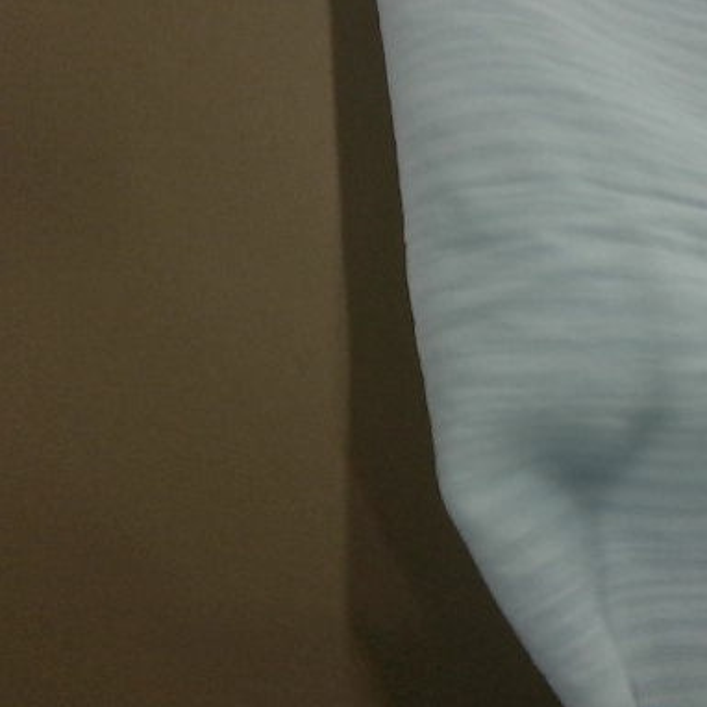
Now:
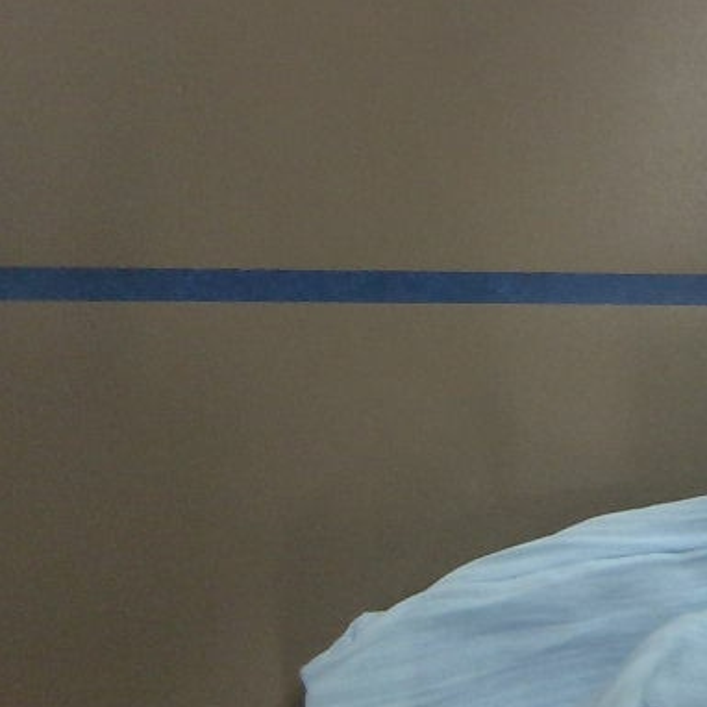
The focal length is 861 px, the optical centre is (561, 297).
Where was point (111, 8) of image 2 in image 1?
out of view
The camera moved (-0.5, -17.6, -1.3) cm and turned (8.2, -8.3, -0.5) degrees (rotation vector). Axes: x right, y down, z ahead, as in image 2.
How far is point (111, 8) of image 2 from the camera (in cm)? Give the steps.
In image 1: out of view, so can't triangulate
Estimated depth ≈ 27.5 cm
